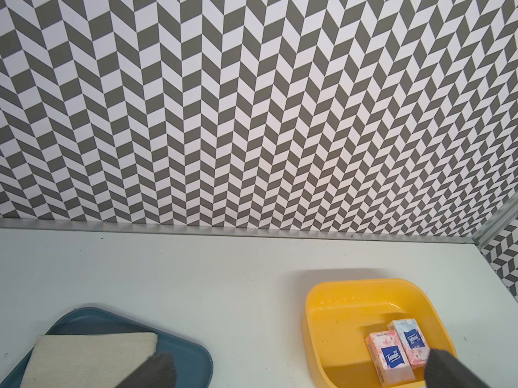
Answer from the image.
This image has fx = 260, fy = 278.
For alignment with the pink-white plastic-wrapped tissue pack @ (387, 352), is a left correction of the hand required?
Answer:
no
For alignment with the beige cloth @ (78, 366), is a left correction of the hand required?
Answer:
yes
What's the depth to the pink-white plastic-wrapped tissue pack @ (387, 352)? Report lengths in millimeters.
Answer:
431 mm
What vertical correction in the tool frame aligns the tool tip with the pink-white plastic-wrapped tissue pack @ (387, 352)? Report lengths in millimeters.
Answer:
down 314 mm
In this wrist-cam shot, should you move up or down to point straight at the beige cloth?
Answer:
down
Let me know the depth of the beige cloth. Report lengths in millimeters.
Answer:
339 mm
